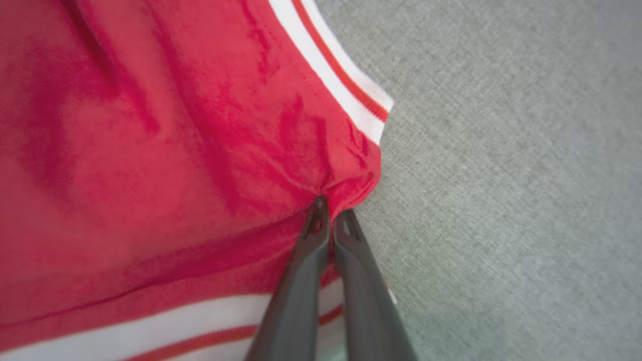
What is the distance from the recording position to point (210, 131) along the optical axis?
0.09m

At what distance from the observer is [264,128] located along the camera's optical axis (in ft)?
0.31

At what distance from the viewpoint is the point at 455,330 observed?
94 millimetres

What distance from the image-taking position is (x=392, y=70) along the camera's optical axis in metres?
0.09

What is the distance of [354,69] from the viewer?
0.09 metres

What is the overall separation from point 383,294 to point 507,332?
77mm

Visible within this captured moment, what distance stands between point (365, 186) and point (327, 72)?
4.5 cm

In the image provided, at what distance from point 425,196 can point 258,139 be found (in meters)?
0.07

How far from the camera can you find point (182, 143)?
91mm

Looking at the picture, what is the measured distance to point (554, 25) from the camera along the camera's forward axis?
10.0 cm

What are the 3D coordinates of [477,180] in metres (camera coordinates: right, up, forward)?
(0.061, -0.001, 0.095)

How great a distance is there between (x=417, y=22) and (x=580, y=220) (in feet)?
0.35

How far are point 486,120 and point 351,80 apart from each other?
0.06 m

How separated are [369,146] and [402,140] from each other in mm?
13

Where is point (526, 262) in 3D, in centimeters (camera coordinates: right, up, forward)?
(8.3, -3.4, 9.7)

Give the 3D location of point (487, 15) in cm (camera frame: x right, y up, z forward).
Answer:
(6.7, 6.6, 9.6)

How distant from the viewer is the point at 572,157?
0.10 metres

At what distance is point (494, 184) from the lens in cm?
9.5
